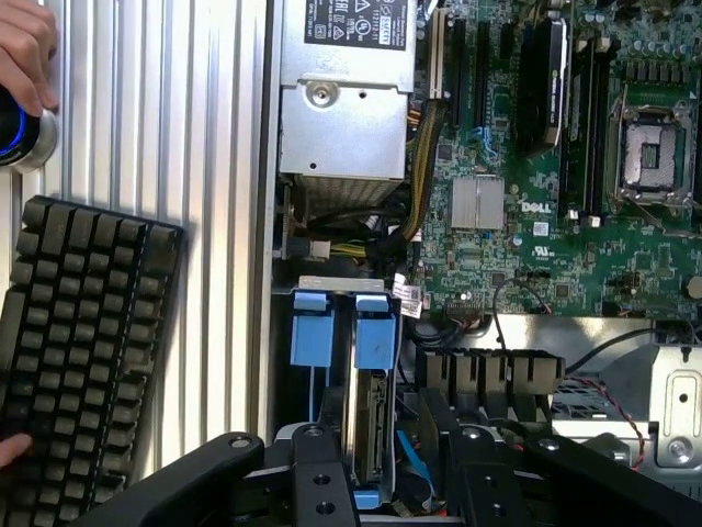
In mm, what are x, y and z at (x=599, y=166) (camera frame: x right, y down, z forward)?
(214, -88, 367)

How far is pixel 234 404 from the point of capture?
0.387 metres

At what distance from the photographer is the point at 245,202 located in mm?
382

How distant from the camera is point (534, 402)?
29.9 centimetres

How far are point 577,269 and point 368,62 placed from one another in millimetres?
272

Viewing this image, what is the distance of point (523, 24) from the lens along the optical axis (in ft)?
1.203

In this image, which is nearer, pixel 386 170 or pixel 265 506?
pixel 265 506

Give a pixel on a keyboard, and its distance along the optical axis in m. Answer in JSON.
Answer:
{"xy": [77, 331], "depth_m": 0.342}

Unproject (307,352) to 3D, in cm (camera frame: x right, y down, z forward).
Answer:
(-2.2, 4.4, 22.6)

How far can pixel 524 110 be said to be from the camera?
1.114ft

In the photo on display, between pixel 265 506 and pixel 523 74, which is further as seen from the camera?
pixel 523 74

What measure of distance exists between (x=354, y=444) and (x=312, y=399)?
36mm

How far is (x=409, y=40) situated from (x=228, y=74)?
219 mm

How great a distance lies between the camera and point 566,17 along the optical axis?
0.300 meters

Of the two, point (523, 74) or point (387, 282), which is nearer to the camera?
point (387, 282)

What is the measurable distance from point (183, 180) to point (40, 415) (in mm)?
226

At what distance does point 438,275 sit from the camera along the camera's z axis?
37.0cm

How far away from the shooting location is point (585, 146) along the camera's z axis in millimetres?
342

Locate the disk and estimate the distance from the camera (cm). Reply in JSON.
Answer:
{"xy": [372, 428], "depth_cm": 23.7}
